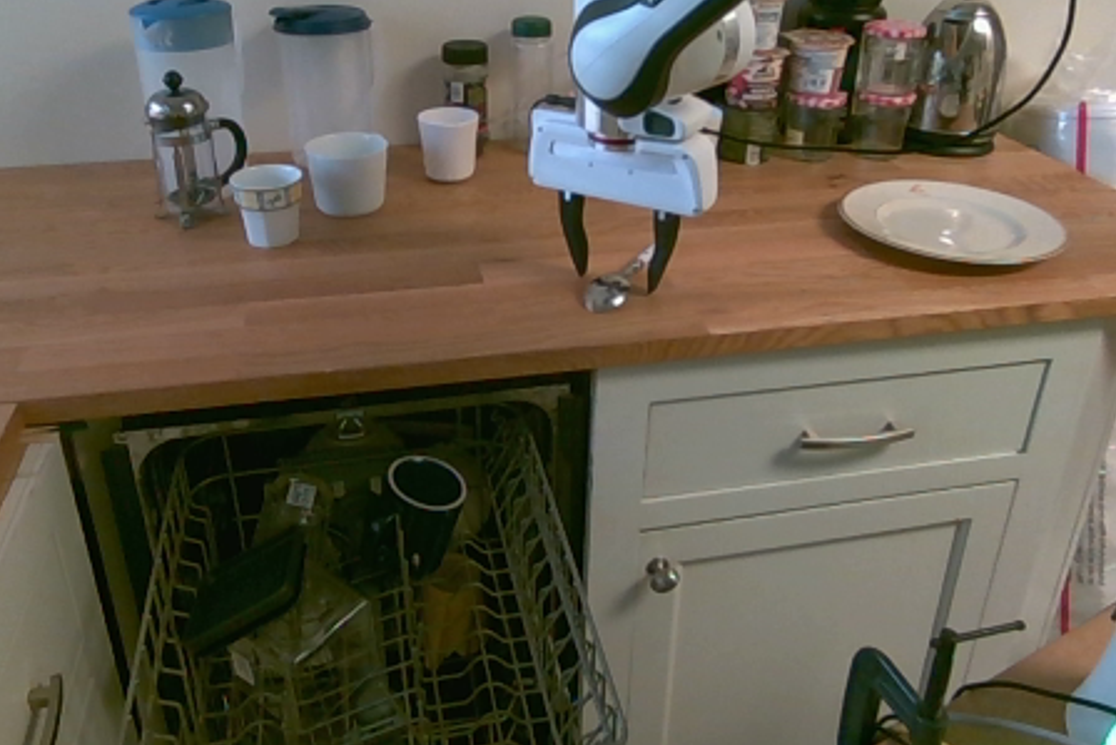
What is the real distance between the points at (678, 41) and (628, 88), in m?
0.06
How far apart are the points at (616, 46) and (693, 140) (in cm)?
18.2
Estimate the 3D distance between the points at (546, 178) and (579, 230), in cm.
6.5
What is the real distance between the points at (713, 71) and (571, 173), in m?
0.22
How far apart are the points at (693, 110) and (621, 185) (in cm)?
10.6
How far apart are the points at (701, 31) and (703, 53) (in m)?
0.07
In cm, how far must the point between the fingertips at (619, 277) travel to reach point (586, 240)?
5.3
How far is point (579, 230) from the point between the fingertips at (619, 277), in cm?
6.6
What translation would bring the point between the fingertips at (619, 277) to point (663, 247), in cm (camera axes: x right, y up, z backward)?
3.8, 3.1, 6.0
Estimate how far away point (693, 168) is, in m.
0.93
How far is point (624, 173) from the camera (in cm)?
98.1
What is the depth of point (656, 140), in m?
0.94
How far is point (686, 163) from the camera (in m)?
0.93
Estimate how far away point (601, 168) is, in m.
0.99
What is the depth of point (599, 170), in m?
1.00
